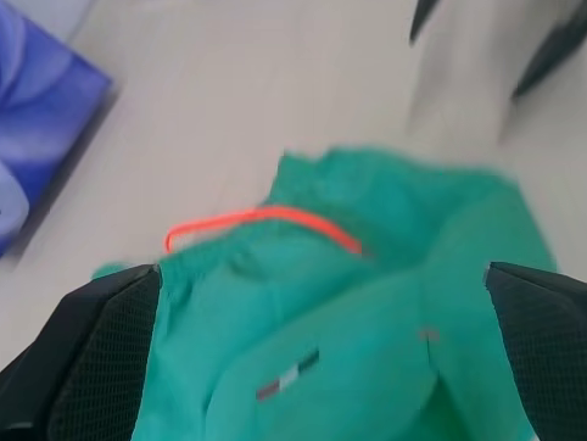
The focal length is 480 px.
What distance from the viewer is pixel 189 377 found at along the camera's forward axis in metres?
0.281

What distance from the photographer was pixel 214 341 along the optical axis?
281mm

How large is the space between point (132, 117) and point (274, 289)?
1.090ft

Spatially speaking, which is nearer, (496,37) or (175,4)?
(496,37)

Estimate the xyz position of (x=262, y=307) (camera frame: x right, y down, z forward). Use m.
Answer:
(-0.018, 0.051, 0.275)

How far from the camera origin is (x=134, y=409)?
0.084 meters

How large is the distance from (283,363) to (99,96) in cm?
42.2

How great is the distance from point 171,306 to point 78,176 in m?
0.267

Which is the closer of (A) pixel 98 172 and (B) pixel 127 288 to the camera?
(B) pixel 127 288

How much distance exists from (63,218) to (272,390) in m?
0.367

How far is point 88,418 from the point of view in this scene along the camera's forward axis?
0.065 m

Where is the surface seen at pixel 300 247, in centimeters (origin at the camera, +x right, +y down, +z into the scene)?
(0.4, 1.8, 29.9)

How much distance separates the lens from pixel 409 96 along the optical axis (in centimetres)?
37.6

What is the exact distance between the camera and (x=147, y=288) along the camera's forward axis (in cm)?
9.6

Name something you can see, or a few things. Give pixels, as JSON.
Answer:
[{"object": "shorts", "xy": [381, 368]}]

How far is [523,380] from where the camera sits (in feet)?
0.291

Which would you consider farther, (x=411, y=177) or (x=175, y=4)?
(x=175, y=4)

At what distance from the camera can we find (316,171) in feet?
1.153
